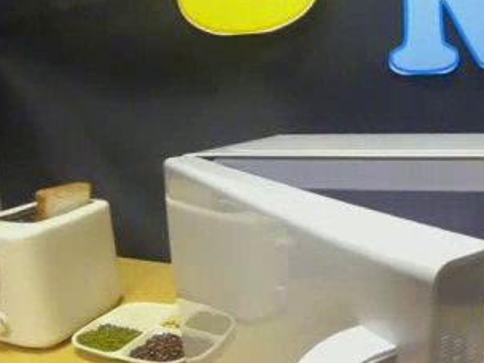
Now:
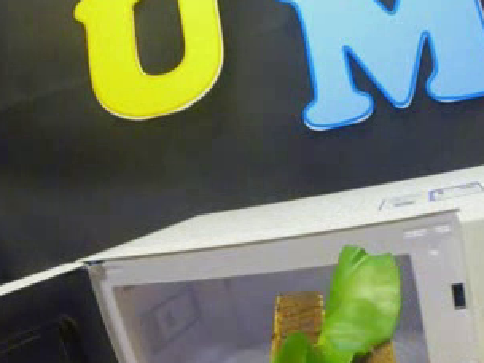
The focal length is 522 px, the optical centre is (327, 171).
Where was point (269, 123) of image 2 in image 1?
[354, 59]
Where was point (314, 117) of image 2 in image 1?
[399, 61]
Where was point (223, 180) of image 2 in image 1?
[294, 111]
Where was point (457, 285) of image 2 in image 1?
out of view
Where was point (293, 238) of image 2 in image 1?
[428, 159]
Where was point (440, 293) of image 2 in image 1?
out of view
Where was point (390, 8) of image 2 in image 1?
out of view
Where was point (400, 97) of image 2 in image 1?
out of view
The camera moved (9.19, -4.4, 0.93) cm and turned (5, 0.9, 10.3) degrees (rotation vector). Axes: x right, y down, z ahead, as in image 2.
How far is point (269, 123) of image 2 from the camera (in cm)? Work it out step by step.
In image 1: (354, 59)
Lens distortion: too large to triangulate
Depth by eye ≈ 84.1 cm
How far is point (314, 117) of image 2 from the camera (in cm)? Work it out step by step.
In image 1: (399, 61)
Lens distortion: too large to triangulate
Depth by eye ≈ 82.2 cm
